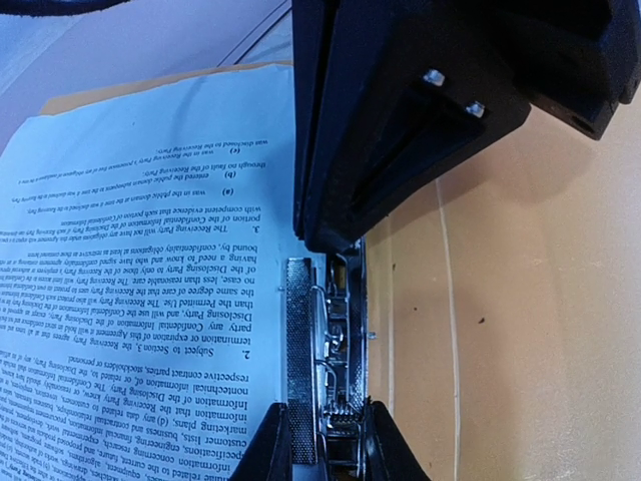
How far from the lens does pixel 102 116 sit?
0.173 metres

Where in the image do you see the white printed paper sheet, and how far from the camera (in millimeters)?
[150, 251], 130 millimeters

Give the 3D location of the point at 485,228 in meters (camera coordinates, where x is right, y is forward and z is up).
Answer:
(0.063, 0.126, 0.005)

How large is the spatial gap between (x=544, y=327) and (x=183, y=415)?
0.418 feet

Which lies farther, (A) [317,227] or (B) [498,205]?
(B) [498,205]

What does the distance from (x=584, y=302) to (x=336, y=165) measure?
10.8 cm

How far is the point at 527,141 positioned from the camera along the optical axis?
14.3cm

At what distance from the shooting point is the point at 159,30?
0.720 ft

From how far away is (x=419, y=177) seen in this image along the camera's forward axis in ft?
0.308

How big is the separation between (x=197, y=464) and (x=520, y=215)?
149 mm

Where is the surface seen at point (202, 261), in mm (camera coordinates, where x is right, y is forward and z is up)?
(-43, 125, -7)

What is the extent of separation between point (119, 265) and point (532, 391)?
16.3 cm

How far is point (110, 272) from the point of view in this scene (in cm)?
12.9

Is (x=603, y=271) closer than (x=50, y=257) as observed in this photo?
Yes

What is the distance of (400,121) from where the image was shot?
3.70 inches

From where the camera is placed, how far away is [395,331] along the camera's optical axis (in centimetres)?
11.3

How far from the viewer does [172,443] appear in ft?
0.317

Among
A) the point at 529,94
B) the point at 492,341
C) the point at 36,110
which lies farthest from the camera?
the point at 36,110
